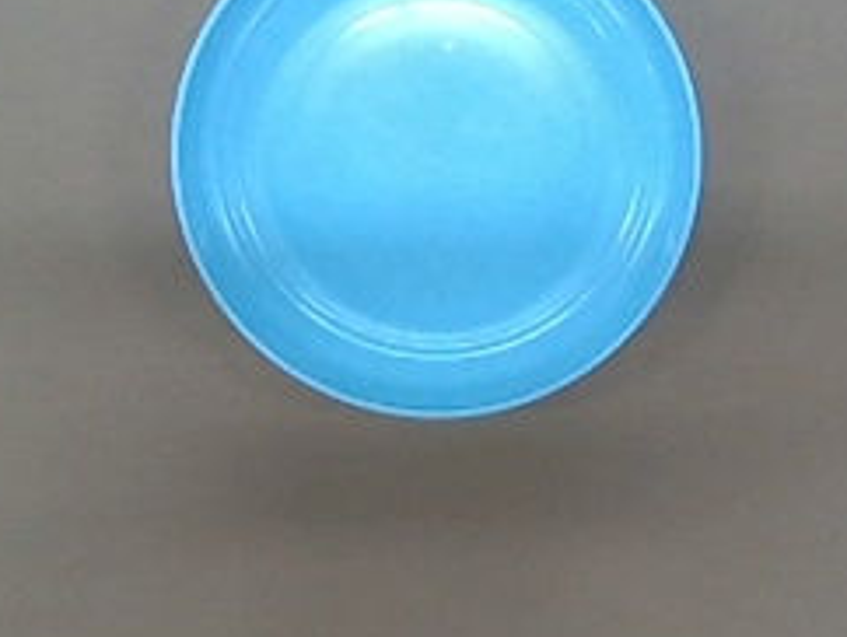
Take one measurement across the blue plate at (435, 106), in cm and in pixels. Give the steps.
Physical span ~ 19.6 cm
Opposite edges: (173, 154), (698, 154)
Span in the image = 698 - 173 = 525 px
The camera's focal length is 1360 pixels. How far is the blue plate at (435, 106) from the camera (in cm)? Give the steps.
Distance from the camera = focal length * physical span / span in the image = 1360 * 19.6 / 525 = 50.8 cm
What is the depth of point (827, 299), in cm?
53.9
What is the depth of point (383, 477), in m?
0.559
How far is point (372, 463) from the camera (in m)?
0.557
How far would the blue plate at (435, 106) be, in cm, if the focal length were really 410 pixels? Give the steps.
Distance from the camera = focal length * physical span / span in the image = 410 * 19.6 / 525 = 15.3 cm
